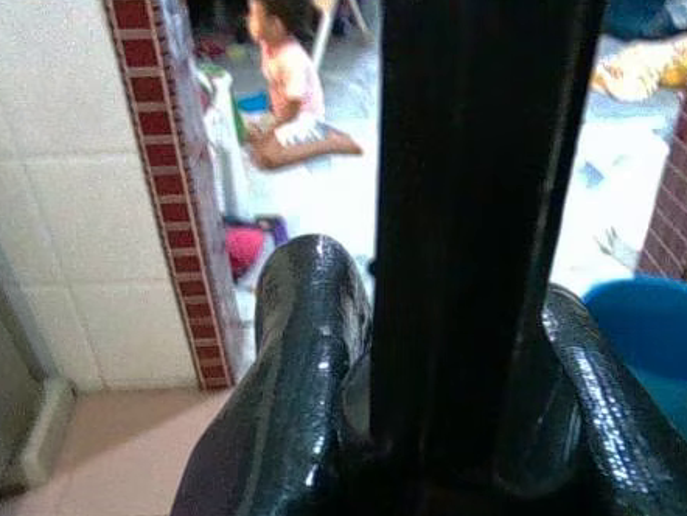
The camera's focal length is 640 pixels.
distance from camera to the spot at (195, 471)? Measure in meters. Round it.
Approximately 0.06 meters
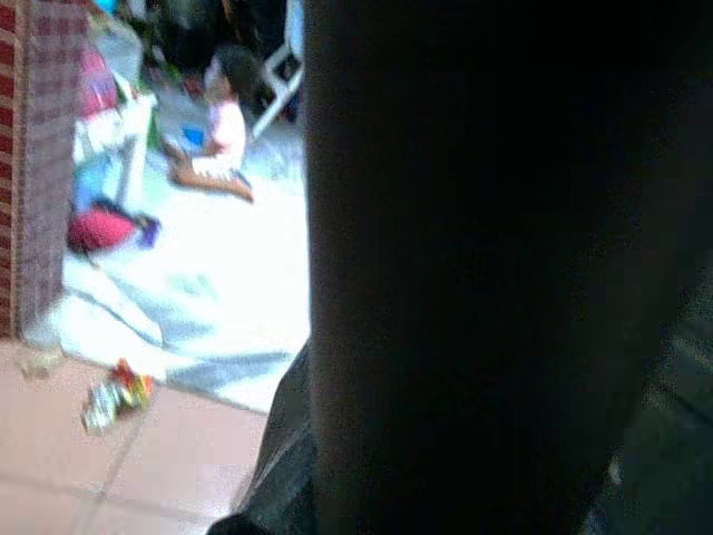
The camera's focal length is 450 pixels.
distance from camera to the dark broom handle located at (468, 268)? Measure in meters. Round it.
Approximately 0.06 meters
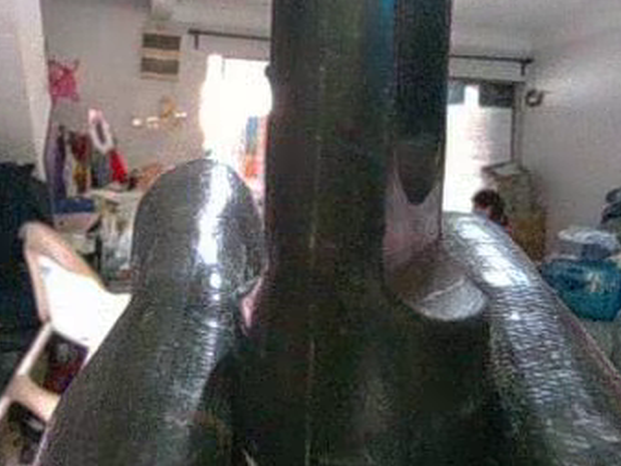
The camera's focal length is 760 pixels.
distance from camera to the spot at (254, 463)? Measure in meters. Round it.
Approximately 0.06 meters
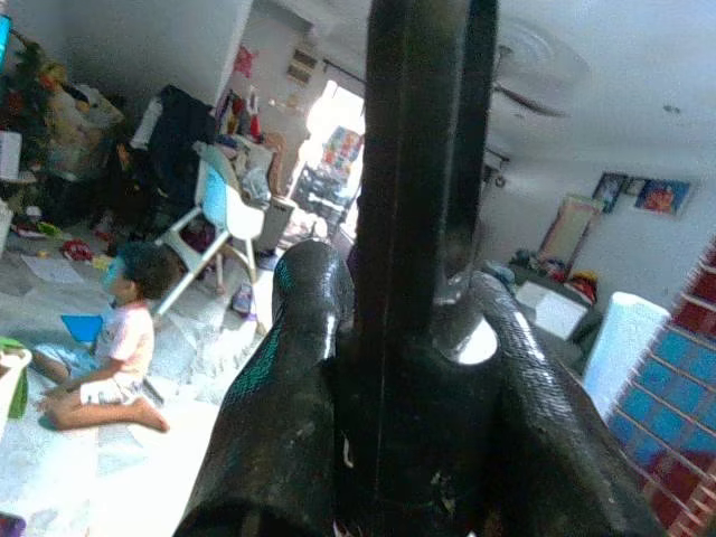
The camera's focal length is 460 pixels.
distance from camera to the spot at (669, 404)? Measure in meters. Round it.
Approximately 0.66 meters
